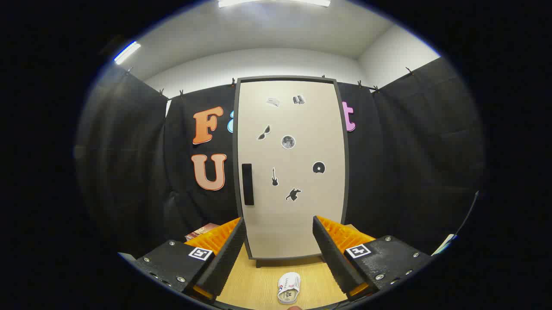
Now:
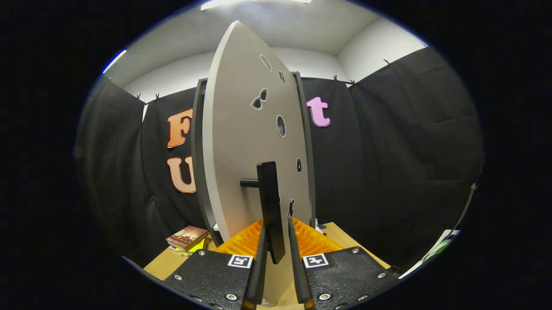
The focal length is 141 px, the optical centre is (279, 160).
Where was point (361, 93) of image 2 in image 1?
[384, 99]
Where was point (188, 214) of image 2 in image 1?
[209, 211]
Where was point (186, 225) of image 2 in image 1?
[206, 222]
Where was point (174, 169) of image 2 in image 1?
[198, 166]
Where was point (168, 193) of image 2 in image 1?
[190, 189]
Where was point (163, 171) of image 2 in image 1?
[186, 167]
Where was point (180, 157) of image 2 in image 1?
[206, 154]
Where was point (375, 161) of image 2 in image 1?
[392, 167]
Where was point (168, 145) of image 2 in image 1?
[193, 142]
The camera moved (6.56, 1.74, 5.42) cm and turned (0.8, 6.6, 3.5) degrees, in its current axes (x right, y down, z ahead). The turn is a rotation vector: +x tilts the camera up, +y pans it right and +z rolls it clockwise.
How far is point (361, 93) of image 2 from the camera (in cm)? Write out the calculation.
Match in image 1: (384, 99)
Lens distortion: too large to triangulate
Depth by eye ≈ 107.6 cm
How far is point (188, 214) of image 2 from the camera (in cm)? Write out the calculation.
Match in image 1: (209, 211)
Lens distortion: too large to triangulate
Depth by eye ≈ 81.8 cm
